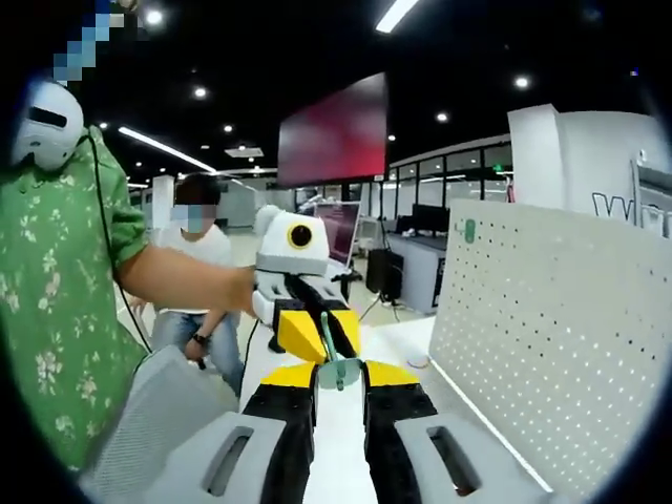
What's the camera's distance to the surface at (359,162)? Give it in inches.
Close to 23.6 in.
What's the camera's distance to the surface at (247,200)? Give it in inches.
Close to 208.2 in.
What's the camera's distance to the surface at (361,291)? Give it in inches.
Close to 117.5 in.
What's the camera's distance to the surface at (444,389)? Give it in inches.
Close to 14.4 in.
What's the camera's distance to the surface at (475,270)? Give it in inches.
Close to 13.4 in.
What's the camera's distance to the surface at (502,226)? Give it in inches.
Close to 10.8 in.
